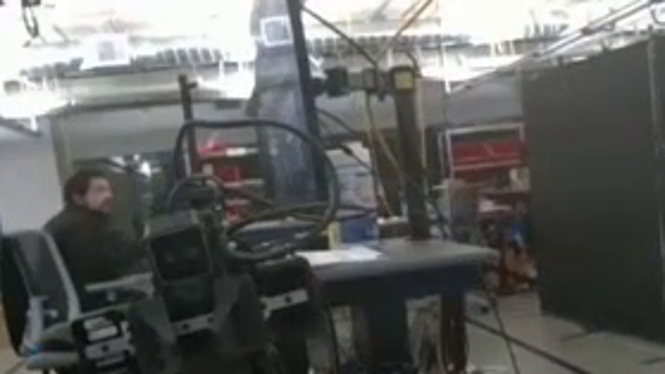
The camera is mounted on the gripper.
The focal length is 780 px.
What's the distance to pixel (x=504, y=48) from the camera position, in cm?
522.8 cm

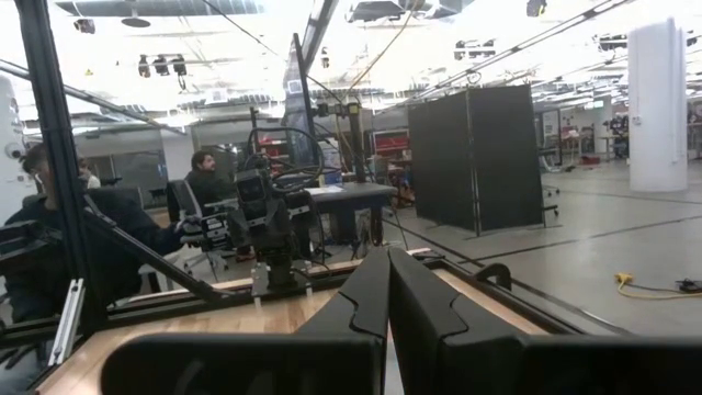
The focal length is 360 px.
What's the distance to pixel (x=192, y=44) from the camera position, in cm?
492.0 cm

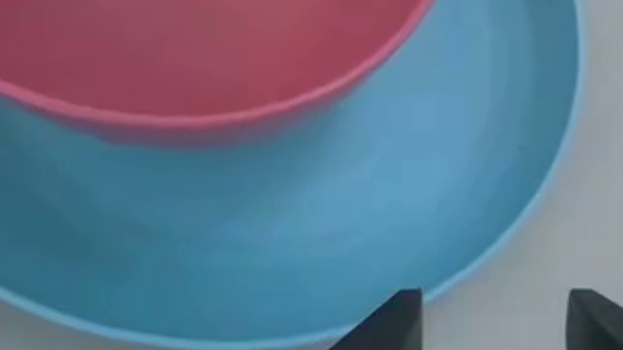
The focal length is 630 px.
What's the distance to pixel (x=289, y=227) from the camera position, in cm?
22.6 cm

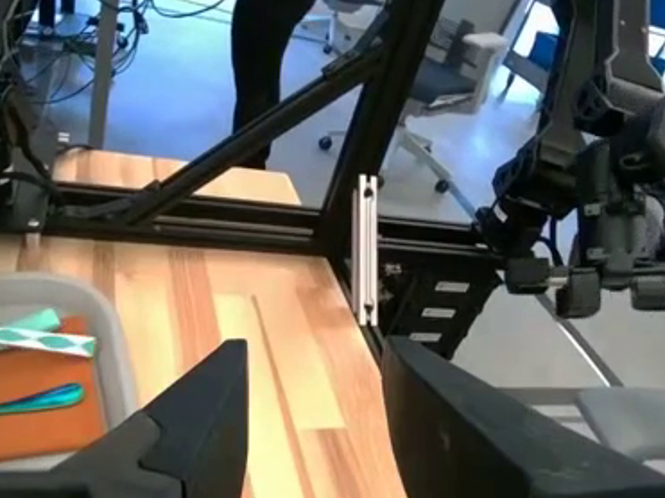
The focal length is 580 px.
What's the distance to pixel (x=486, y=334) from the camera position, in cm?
211.7 cm

